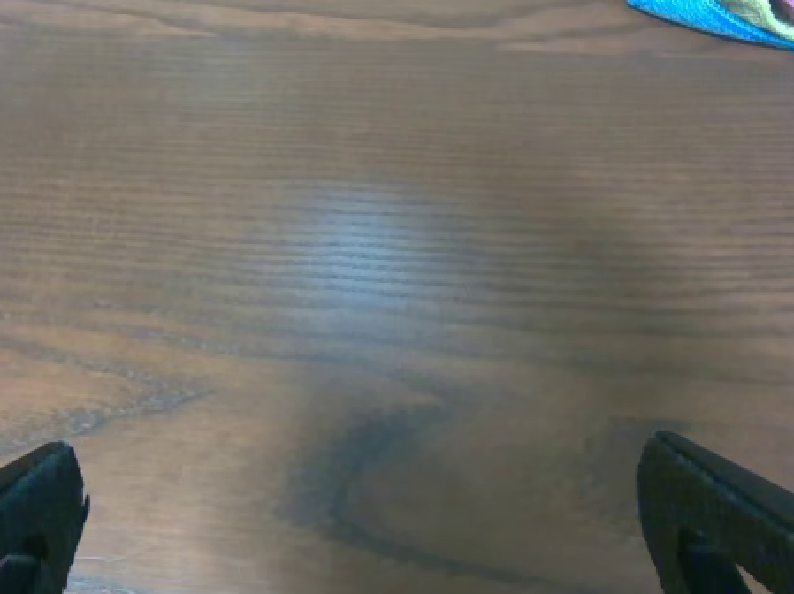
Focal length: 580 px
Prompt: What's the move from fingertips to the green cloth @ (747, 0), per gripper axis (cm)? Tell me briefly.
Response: Move 18.2 centimetres right, 7.7 centimetres up and 21.9 centimetres forward.

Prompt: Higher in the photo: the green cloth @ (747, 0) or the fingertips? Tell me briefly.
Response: The green cloth @ (747, 0) is higher in the photo.

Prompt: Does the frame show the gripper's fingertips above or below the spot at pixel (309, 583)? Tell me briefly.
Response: In the frame, the gripper's fingertips are above the spot at pixel (309, 583).

